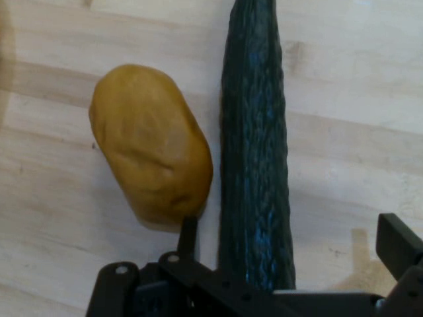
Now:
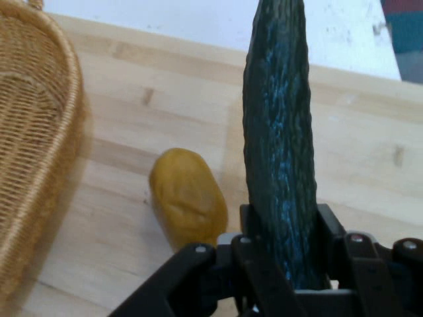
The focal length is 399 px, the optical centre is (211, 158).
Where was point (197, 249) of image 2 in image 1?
on the gripper
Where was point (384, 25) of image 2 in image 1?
out of view
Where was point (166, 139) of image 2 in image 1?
[120, 56]
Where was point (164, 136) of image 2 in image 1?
[116, 51]
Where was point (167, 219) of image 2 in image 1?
[117, 175]
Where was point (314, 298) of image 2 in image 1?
on the gripper
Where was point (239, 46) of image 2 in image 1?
out of view
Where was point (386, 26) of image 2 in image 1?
out of view
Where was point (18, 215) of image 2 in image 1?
out of view
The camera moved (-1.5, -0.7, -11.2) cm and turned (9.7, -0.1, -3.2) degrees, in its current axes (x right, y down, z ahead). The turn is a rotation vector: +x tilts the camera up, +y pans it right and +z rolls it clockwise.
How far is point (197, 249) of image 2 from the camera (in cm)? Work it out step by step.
In image 1: it moves with the camera, so can't triangulate
Depth ≈ 13.4 cm
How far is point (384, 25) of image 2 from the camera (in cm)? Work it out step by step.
In image 1: out of view, so can't triangulate
Depth ≈ 43.5 cm
